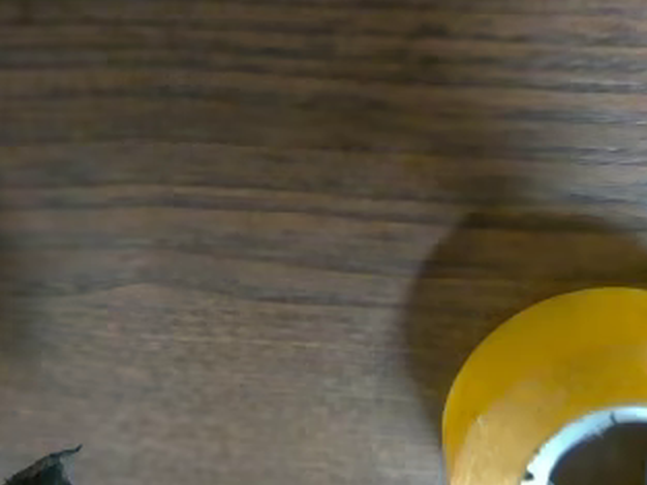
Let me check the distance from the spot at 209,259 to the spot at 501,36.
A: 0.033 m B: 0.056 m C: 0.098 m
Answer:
B
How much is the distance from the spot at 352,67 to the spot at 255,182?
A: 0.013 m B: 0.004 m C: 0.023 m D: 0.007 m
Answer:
C
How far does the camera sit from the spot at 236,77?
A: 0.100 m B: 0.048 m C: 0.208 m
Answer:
A
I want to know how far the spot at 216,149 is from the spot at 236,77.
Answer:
0.011 m
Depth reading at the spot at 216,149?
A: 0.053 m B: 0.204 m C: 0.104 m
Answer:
C
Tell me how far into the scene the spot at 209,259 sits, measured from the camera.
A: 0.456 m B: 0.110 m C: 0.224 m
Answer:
B
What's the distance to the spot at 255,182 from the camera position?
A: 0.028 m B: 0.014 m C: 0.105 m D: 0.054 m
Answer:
C
